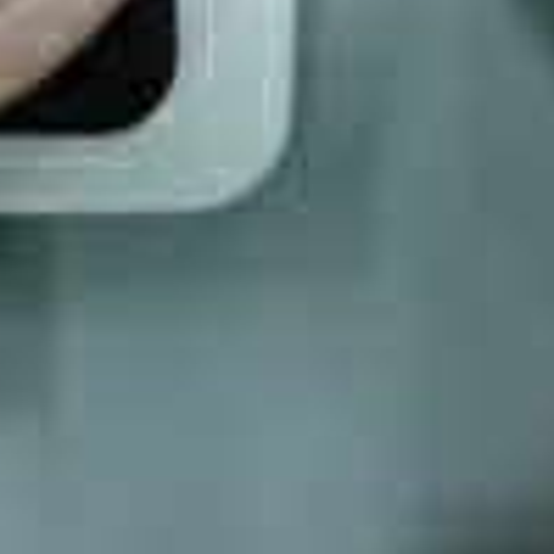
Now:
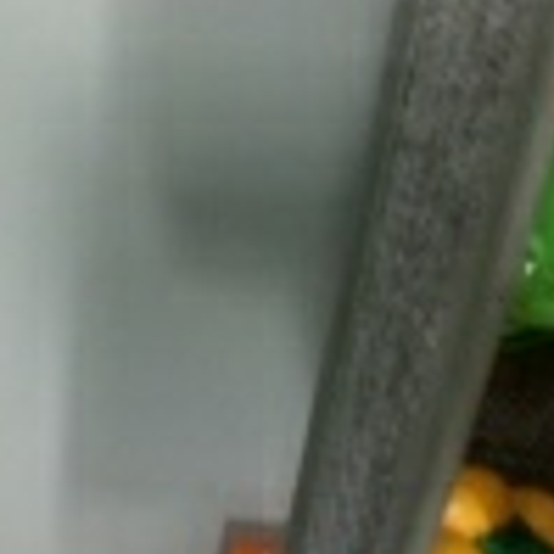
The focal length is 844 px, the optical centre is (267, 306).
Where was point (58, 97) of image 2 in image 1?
out of view
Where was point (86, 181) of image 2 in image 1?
out of view
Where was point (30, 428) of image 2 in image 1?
out of view
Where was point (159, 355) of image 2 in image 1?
out of view
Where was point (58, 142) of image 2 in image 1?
out of view
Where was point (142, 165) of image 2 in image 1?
out of view
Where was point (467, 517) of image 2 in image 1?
out of view
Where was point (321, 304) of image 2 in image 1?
out of view
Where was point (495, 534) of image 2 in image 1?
out of view
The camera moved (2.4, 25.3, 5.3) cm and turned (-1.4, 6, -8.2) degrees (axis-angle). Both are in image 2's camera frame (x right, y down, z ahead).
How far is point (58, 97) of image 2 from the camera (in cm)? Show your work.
Match in image 1: out of view, so can't triangulate
Estimated depth ≈ 23.5 cm
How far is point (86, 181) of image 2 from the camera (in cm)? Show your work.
Match in image 1: out of view, so can't triangulate
Estimated depth ≈ 24.5 cm
